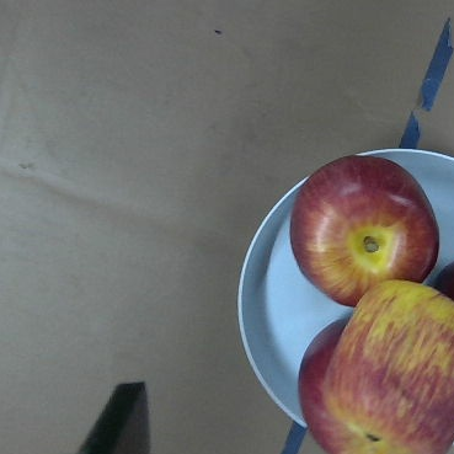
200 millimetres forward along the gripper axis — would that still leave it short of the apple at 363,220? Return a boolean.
False
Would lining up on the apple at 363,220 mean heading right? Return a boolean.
True
